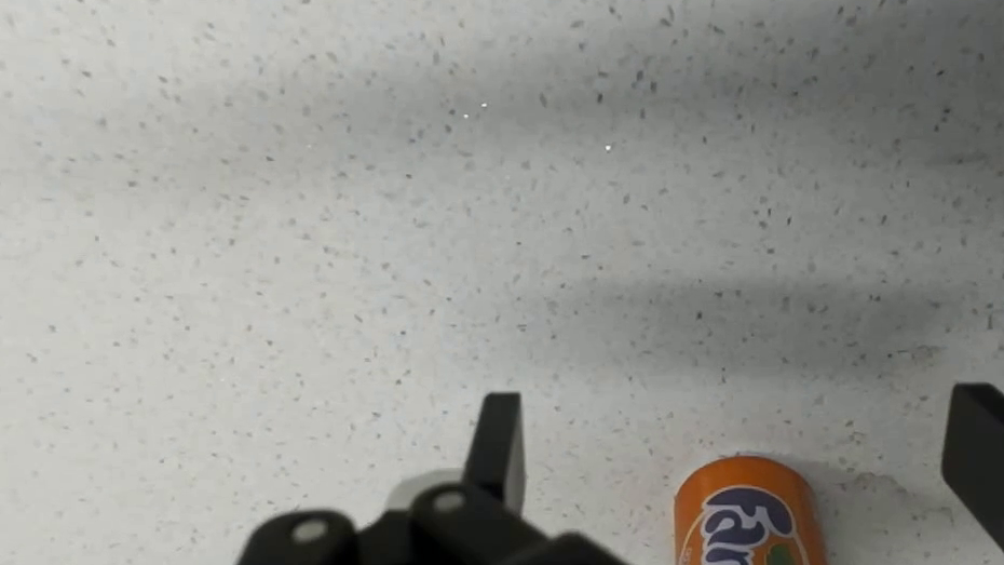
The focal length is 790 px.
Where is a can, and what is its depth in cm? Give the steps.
Location: (746, 528)
Opposite edges: (673, 531), (819, 521)
Apparent size = sqrt((819 - 673)**2 + (531 - 521)**2) = 146 px
True size ~ 5.5 cm
Distance from the camera = focal length * true size / apparent size = 790 * 5.5 / 146 = 29.8 cm
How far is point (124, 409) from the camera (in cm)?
33.0
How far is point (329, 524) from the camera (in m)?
0.108
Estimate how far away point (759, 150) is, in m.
0.250
